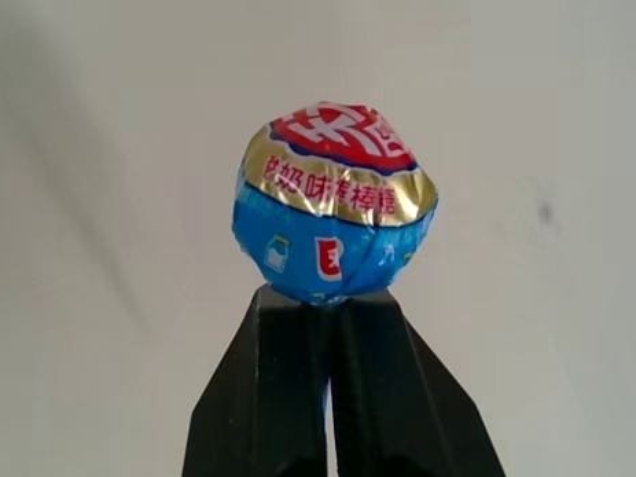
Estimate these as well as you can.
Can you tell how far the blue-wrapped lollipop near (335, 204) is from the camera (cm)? The z-distance from the camera to the blue-wrapped lollipop near (335, 204) is 7.5 cm.
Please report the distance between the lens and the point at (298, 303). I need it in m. The point at (298, 303) has a depth from the camera of 0.083 m.
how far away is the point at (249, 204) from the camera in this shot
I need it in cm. The point at (249, 204) lies at roughly 8.0 cm from the camera.
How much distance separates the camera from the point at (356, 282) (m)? The camera is separated from the point at (356, 282) by 0.078 m.
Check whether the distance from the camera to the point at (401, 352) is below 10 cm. Yes
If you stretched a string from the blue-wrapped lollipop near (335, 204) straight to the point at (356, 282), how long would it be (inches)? The 3D distance between the blue-wrapped lollipop near (335, 204) and the point at (356, 282) comes to 0.5 in.
